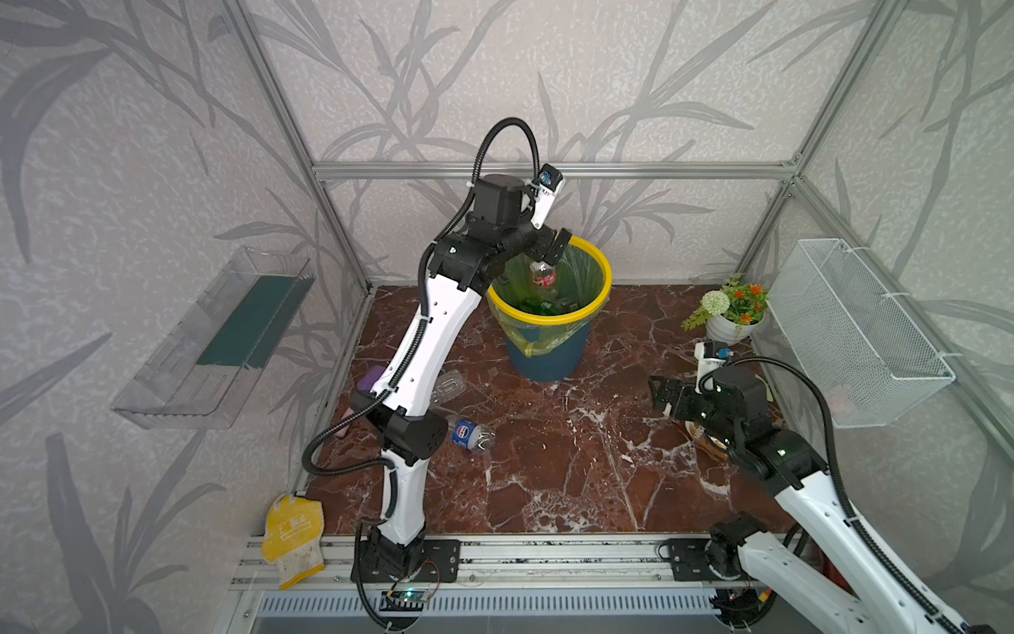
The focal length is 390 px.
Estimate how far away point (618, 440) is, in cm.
91.1
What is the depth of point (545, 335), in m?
0.82
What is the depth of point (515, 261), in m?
0.93
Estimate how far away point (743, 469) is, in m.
0.54
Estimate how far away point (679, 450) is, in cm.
90.0
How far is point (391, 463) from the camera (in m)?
0.56
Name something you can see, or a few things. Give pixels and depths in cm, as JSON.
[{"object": "potted artificial flower plant", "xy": [728, 313], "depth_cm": 99.9}]
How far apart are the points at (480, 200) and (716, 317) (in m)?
0.76
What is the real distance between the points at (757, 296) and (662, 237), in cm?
32.6
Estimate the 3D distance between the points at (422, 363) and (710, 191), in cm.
92.6
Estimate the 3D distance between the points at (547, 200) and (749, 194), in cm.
71.9
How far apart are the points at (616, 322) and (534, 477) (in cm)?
50.8
